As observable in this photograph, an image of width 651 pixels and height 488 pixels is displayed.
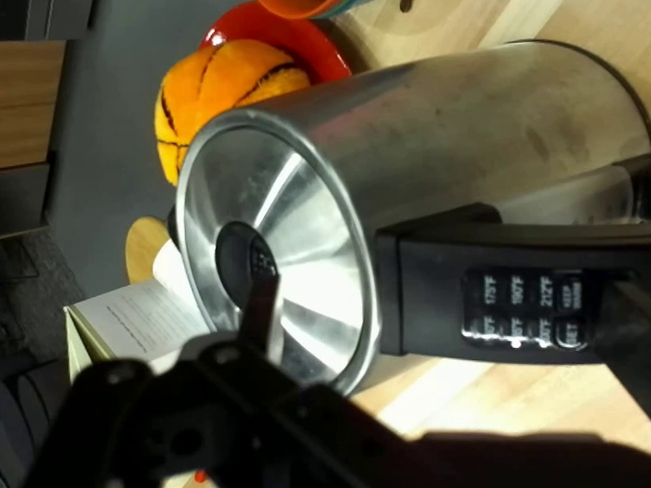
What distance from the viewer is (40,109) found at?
348.0cm

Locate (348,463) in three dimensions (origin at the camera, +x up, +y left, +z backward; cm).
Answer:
(-3.1, -0.3, -8.3)

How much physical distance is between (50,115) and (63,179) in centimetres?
44.1

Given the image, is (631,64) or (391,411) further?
(391,411)

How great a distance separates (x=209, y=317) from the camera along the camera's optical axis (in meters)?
0.26

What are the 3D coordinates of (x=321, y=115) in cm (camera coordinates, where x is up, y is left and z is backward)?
(4.6, 0.1, -20.7)

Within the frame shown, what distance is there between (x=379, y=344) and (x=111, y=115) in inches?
127.15

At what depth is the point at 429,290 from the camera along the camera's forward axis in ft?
0.59

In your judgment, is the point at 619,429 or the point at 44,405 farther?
the point at 44,405

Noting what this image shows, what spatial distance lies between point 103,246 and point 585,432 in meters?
3.53

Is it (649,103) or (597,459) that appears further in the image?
(649,103)

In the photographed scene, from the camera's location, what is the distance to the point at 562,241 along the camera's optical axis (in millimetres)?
173

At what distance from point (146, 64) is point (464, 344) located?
2859 millimetres

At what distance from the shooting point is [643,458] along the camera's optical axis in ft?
0.30

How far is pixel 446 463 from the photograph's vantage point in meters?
0.09

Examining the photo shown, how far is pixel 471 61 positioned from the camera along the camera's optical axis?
0.28m

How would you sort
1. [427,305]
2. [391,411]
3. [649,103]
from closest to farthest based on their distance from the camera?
[427,305], [649,103], [391,411]

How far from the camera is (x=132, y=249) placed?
5.237 feet

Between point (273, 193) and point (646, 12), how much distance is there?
0.794ft

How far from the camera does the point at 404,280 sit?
0.18 meters

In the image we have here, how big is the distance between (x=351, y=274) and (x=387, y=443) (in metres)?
0.10

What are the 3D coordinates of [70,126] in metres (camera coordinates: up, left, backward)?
(0.718, 1.555, -3.563)

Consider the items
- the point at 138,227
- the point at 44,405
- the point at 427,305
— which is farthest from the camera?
the point at 44,405
